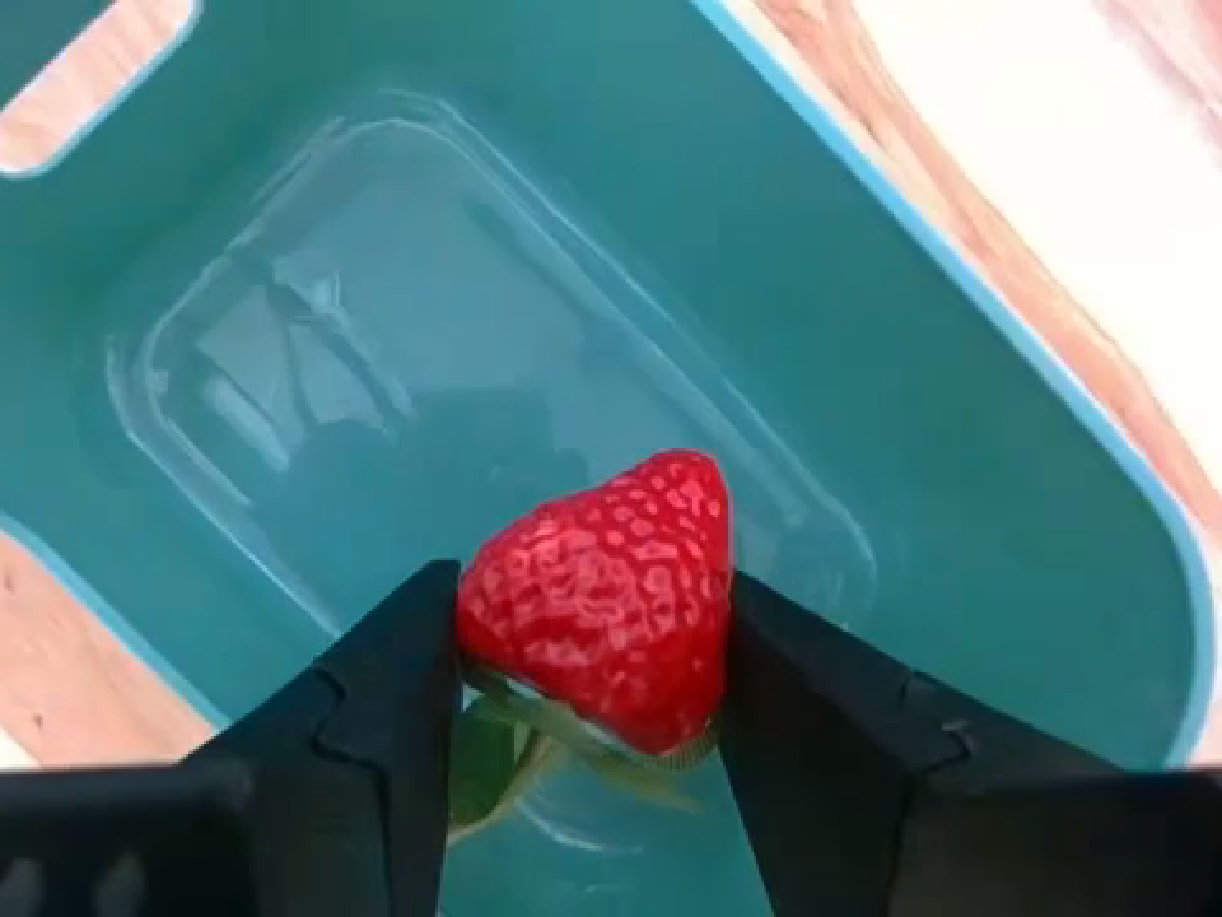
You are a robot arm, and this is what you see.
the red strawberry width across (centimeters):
2.5
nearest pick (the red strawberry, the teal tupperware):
red strawberry
